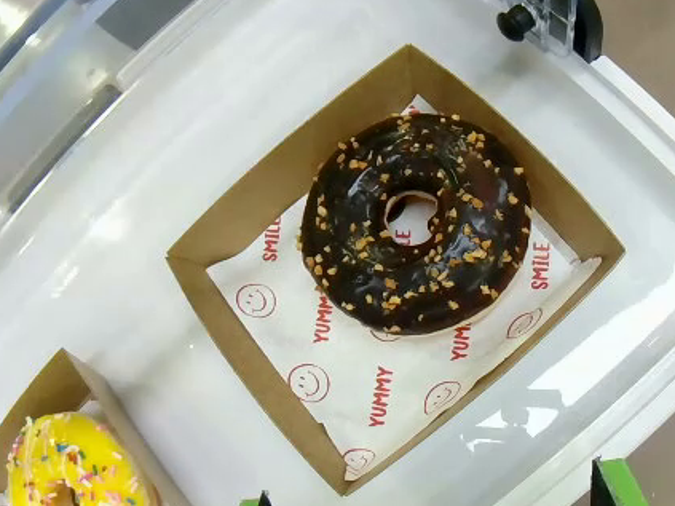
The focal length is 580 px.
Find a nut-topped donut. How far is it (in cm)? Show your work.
Location: (428, 286)
Endpoints: (353, 317), (479, 128)
Size in pixels = sqrt((479 - 353)^2 + (317 - 128)^2) = 227 px
Physical size: about 8.9 cm
Depth = focal length * physical size / size in pixels = 580 * 8.9 / 227 = 22.7 cm
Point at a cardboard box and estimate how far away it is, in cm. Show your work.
Location: (278, 179)
Endpoints: (244, 382), (529, 143)
Size in pixels = sqrt((529 - 244)^2 + (382 - 143)^2) = 372 px
Physical size: about 15.3 cm
Depth = focal length * physical size / size in pixels = 580 * 15.3 / 372 = 23.9 cm
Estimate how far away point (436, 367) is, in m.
0.240
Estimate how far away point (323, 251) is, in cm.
22.3
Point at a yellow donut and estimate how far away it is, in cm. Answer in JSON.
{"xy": [83, 505], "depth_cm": 22.4}
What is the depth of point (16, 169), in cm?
27.3
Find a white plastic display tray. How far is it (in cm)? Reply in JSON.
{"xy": [72, 275], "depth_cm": 28.1}
